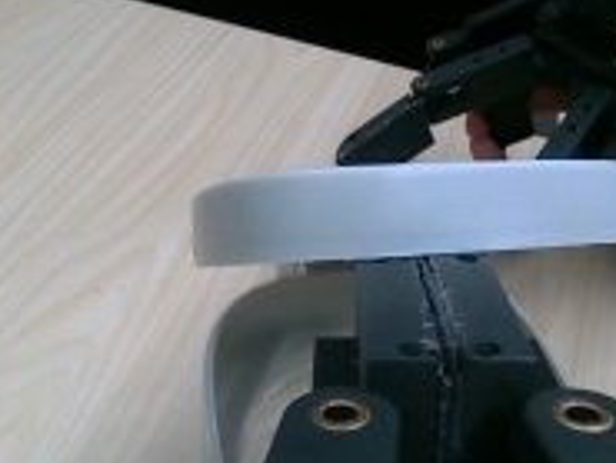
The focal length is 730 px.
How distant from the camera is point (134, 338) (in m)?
0.280

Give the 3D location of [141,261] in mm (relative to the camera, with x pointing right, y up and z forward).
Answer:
(-70, -13, 312)

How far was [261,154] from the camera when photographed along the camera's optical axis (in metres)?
0.378

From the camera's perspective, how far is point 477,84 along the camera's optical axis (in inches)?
11.16

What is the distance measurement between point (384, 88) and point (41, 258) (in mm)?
229

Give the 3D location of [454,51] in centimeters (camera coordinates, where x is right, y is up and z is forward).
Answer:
(6.0, 7.3, 29.5)

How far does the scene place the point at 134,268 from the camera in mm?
310

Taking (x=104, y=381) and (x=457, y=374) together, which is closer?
(x=457, y=374)

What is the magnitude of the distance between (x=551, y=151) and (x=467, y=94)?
55 millimetres

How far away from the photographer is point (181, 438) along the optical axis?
249 mm

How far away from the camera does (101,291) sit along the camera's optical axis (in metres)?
0.298

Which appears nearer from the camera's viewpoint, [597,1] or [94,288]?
[597,1]

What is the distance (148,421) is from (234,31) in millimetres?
300

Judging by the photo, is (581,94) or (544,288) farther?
(544,288)

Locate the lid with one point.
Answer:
[421, 208]

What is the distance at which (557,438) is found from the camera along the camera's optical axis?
0.067 meters

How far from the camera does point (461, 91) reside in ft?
0.935

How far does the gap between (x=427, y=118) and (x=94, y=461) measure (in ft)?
0.577
